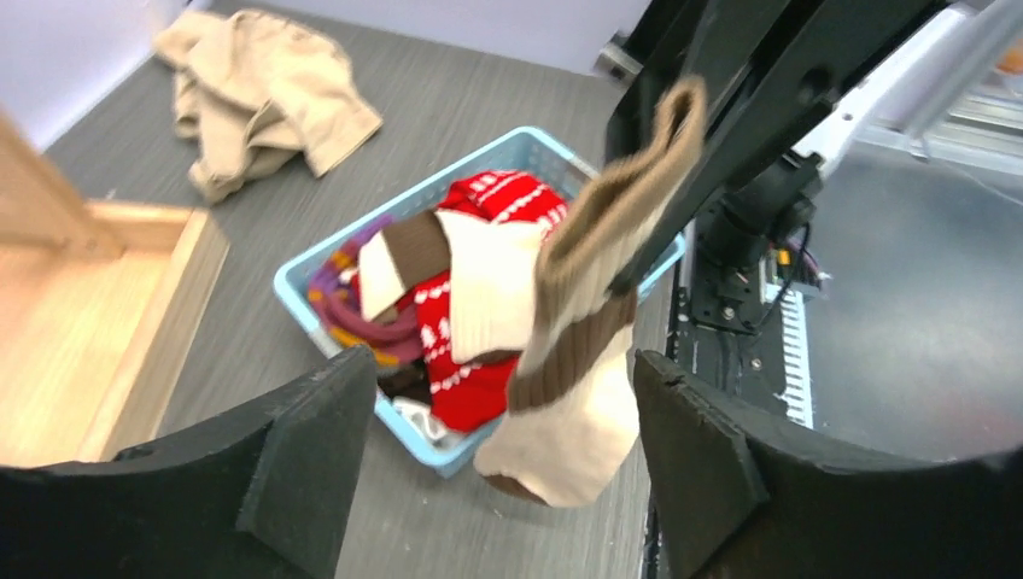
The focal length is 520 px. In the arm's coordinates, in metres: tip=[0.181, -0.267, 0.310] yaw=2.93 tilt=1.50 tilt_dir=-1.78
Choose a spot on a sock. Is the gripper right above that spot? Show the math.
Sock: at (551, 455)
Going straight down, the gripper lands at: (483, 547)
Offset right in the image ≈ 0.036 m
Offset up in the image ≈ 0.025 m
Image right, in the arm's axes = (cos(yaw), sin(yaw)) = (cos(2.93), sin(2.93)) = (-0.978, 0.210)
Image up, in the arm's axes = (-sin(yaw), cos(yaw)) = (-0.210, -0.978)
Move = offset right × image right + offset up × image up = 0.036 × (-0.978, 0.210) + 0.025 × (-0.210, -0.978) = (-0.040, -0.017) m
Target = tip + move = (0.181, -0.267) + (-0.040, -0.017) = (0.141, -0.284) m
Length of the move = √((-0.040)² + (-0.017)²) = 0.043 m
Lined up (within 0.02 m)? 0.043 ≥ 0.02, so no
